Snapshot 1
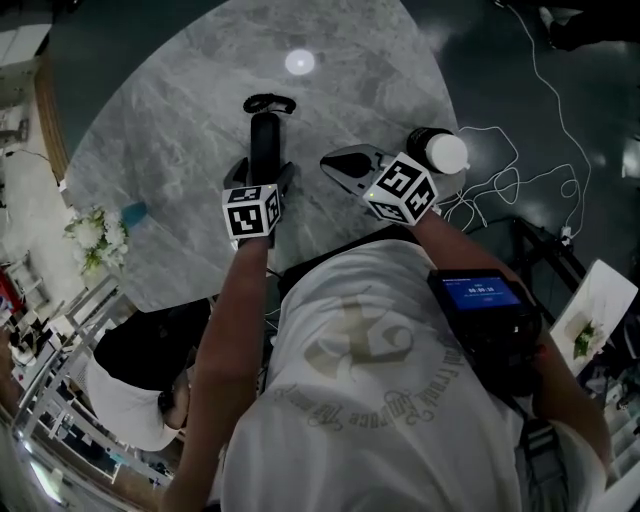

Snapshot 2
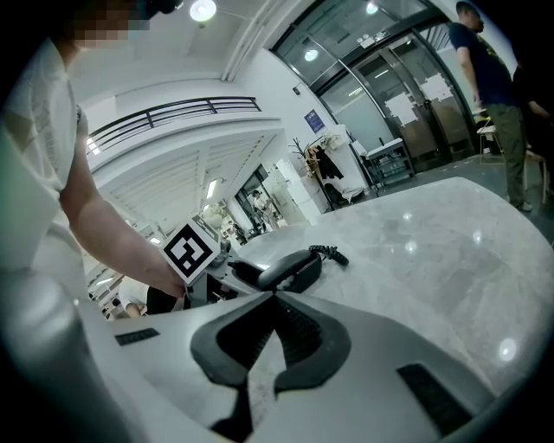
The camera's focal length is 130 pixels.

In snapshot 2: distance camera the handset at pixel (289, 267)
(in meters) From where the picture was taken, the handset at pixel (289, 267) is about 0.19m away.
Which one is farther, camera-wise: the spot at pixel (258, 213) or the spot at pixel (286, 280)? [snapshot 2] Of the spot at pixel (258, 213) and the spot at pixel (286, 280), the one farther from the camera is the spot at pixel (258, 213).
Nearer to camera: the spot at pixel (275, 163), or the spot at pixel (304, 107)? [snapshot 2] Of the spot at pixel (275, 163) and the spot at pixel (304, 107), the camera is closer to the spot at pixel (304, 107).
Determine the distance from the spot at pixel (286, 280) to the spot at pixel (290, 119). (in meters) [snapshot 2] The distance separating the spot at pixel (286, 280) and the spot at pixel (290, 119) is roughly 3.22m.
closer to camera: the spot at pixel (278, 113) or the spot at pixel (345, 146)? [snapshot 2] Between the spot at pixel (278, 113) and the spot at pixel (345, 146), the one that comes first in depth is the spot at pixel (345, 146).
